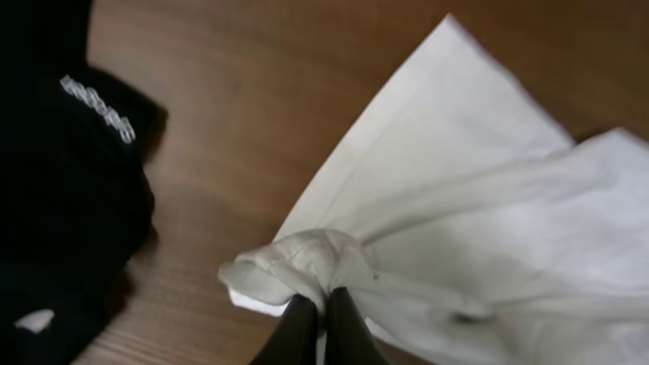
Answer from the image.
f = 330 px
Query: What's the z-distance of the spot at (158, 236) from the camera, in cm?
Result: 26.0
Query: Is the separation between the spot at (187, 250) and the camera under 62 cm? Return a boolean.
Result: True
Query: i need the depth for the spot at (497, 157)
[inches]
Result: 11.9
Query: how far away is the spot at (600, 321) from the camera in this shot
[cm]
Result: 30.4
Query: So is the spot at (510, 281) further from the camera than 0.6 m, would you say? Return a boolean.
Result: False
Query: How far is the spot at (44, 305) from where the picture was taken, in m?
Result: 0.225
